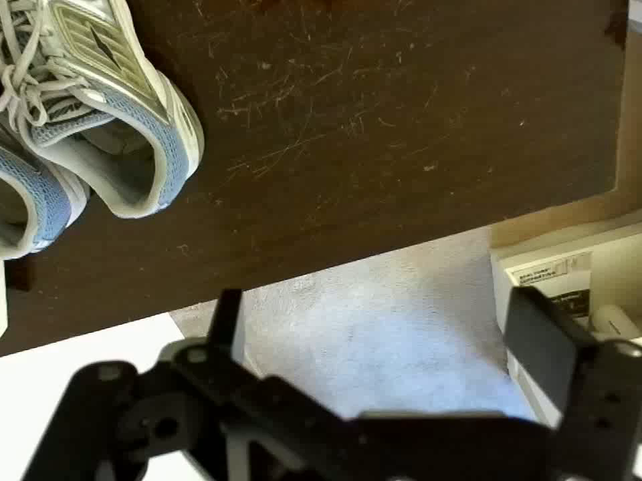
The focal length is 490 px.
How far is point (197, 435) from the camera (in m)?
0.117
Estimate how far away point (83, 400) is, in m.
0.098
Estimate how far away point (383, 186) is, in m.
0.498
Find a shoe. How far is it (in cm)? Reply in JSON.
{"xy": [103, 117], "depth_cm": 34.0}
